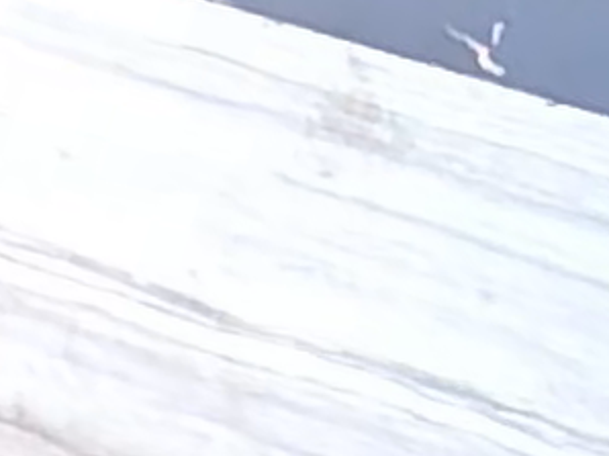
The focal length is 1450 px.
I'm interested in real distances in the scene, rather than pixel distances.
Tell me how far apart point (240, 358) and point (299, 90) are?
123 millimetres

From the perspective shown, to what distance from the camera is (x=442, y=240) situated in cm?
53.9

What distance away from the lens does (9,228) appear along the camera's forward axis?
1.751 ft

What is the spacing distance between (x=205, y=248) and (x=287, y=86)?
0.084m

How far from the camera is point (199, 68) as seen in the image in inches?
23.00

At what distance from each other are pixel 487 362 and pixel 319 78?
0.141 m

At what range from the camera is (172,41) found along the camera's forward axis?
591mm

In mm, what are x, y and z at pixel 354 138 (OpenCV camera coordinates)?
(20, -35, 567)

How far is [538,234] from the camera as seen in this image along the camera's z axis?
54.2 cm

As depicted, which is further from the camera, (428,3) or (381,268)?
(428,3)

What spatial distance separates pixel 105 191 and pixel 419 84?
134mm

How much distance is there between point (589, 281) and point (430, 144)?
0.082m

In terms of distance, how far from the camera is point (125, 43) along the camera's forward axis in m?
0.589

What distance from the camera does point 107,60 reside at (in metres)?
0.584

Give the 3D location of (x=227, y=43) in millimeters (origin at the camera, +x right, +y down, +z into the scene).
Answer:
(-31, -76, 591)

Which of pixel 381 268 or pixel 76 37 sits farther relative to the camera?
pixel 76 37

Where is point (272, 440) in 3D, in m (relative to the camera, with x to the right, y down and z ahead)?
(-0.011, 0.071, 0.490)

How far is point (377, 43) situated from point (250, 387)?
165mm

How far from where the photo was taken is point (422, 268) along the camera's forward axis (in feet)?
1.742

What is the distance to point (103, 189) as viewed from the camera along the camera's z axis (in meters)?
0.546
